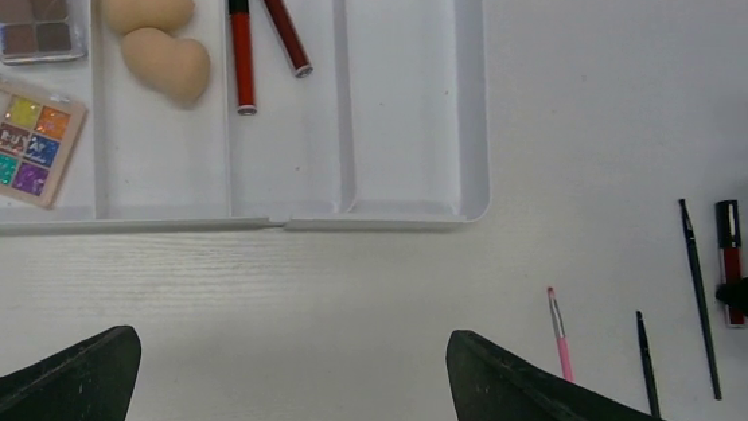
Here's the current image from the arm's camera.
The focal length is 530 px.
Q1. If the camera panned left, would the glitter eyeshadow palette at pixel (11,133)'s distance from the centre of the view grow?
A1. no

Q2. If you ran np.fliplr on the photo, which side would the brown-toned palette at pixel (28,2) appear on, right or left?
A2. right

Q3. Which sideways error, left or right from the camera's view, does the brown-toned palette at pixel (28,2) have when the gripper is the reference?
A3. left

